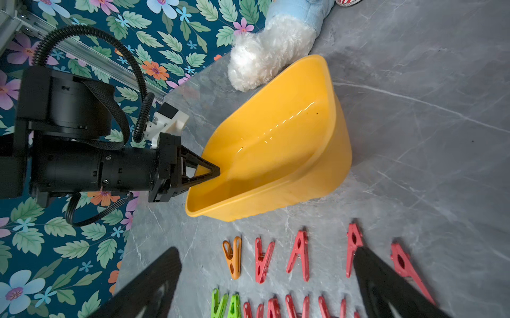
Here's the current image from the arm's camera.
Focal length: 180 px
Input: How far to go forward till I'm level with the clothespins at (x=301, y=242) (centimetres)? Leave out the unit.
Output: 10.5
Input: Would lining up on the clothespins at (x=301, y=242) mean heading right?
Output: Yes.
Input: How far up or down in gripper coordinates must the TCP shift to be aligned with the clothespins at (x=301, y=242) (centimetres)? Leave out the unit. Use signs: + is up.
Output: -11.7
